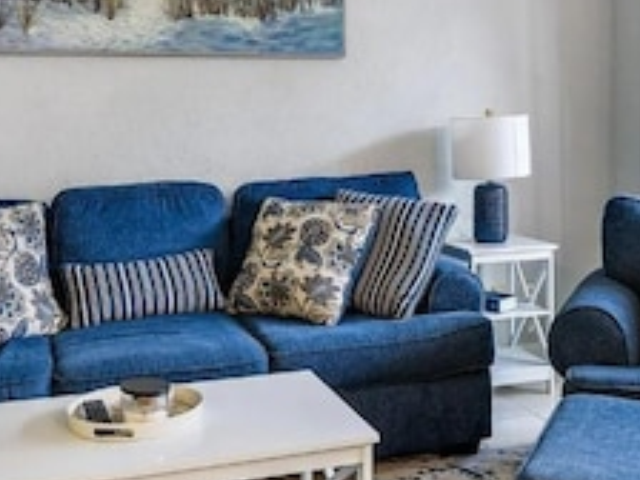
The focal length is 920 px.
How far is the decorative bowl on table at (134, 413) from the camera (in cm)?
204.8
